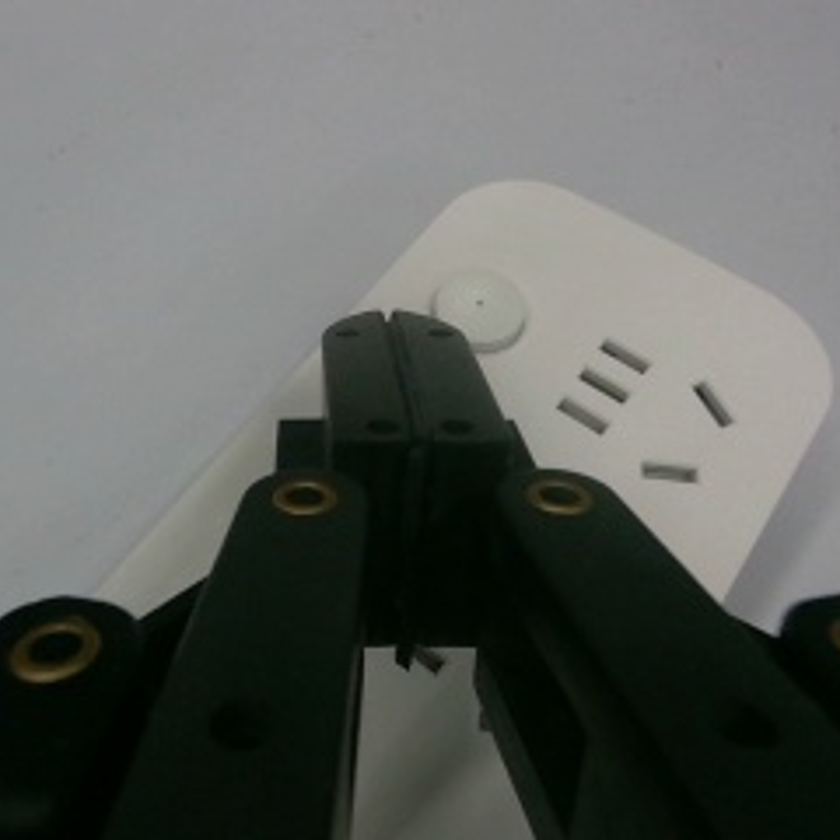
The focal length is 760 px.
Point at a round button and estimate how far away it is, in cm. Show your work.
Position in the image: (481, 309)
Opposite edges: (449, 278), (519, 336)
Size in the image = sqrt((519 - 449)**2 + (336 - 278)**2) = 91 px
True size ~ 1.5 cm
Depth = focal length * true size / size in the image = 760 * 1.5 / 91 = 12.5 cm
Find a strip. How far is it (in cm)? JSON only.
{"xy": [659, 435], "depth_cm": 11.1}
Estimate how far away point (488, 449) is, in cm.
8.3
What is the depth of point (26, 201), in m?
0.177
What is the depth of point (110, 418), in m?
0.150
